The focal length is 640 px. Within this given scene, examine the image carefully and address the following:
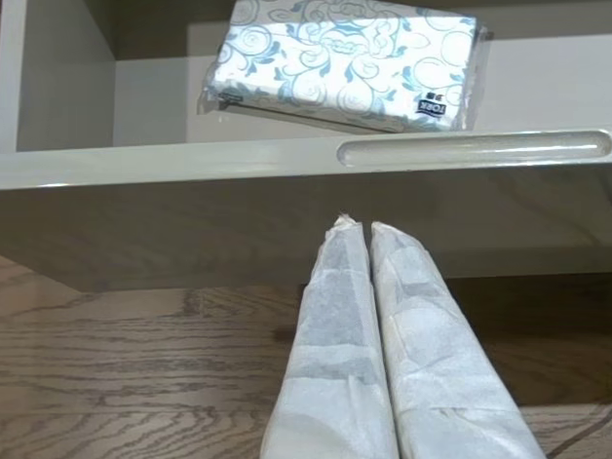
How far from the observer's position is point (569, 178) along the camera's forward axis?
30.0cm

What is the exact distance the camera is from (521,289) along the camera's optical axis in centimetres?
85.9

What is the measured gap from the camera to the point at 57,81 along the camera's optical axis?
42.2 cm

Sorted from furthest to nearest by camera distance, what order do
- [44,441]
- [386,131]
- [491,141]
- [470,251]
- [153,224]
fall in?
[44,441] → [386,131] → [470,251] → [153,224] → [491,141]

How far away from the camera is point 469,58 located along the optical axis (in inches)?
19.63

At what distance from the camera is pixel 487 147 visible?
0.290m

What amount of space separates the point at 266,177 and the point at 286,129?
0.241 metres

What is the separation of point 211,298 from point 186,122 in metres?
0.395

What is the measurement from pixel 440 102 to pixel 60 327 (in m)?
0.644

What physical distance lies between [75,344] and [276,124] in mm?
521

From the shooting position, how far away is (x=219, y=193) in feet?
1.011

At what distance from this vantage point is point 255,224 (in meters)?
0.351

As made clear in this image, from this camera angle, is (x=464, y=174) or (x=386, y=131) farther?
(x=386, y=131)

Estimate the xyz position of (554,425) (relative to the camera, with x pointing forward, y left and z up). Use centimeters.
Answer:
(81.0, -32.9, -25.9)

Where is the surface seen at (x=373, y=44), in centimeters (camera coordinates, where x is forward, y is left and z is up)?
(50.5, -5.4, 14.4)

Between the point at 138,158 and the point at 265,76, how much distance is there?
22.6 centimetres

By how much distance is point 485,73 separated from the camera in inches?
20.82

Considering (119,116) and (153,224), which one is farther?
(119,116)

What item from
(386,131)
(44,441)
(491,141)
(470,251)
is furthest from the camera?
(44,441)

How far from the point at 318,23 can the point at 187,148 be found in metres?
0.260

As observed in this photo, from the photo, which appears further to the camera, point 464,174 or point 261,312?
point 261,312

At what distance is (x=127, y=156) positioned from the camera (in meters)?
0.297

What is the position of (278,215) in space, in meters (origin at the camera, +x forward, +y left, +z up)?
(0.337, 0.014, 0.007)
